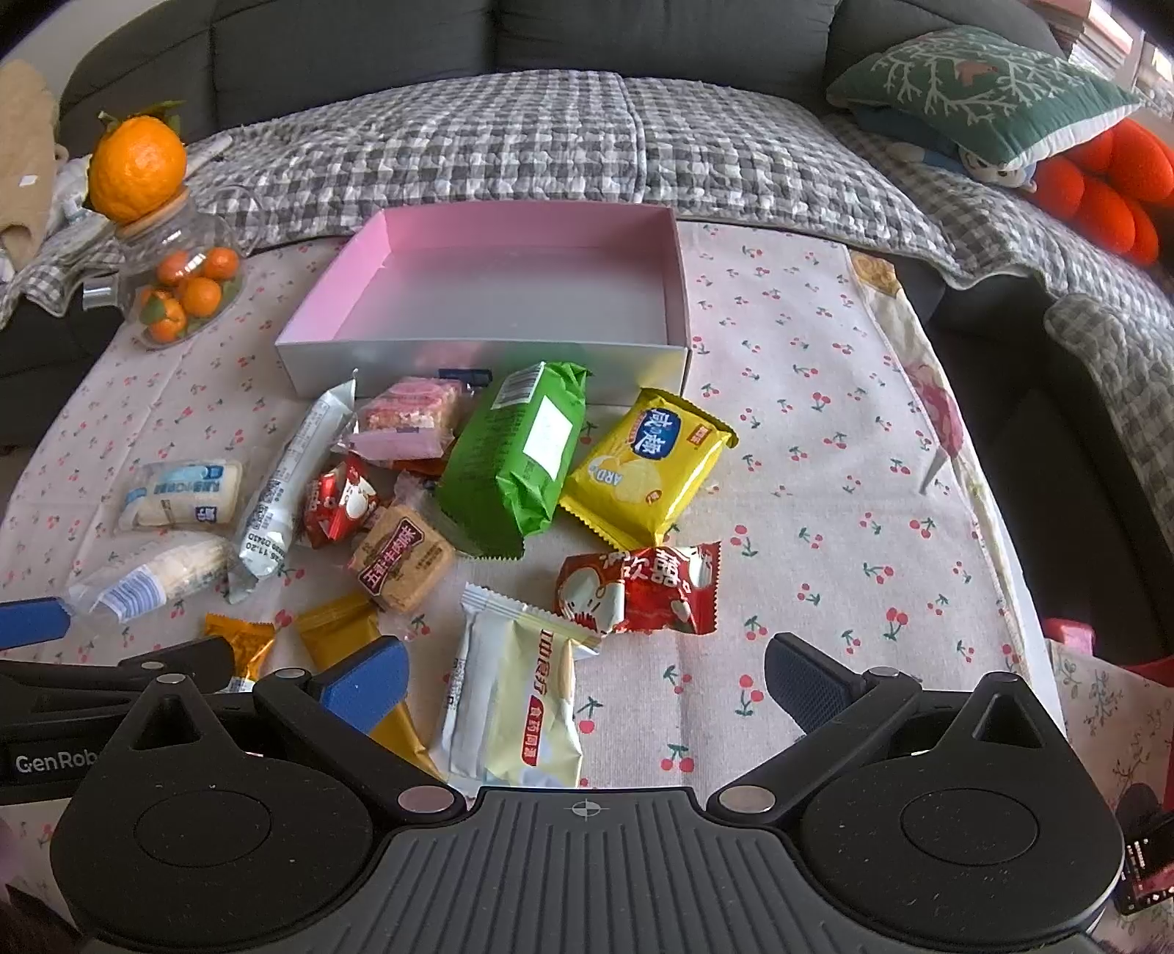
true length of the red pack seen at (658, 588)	2.6 inches.
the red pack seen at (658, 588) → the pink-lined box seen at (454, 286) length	11.7 inches.
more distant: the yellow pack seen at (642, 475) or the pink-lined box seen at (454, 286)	The pink-lined box.
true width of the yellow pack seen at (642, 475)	2.0 inches.
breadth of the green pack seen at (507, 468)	2.0 inches.
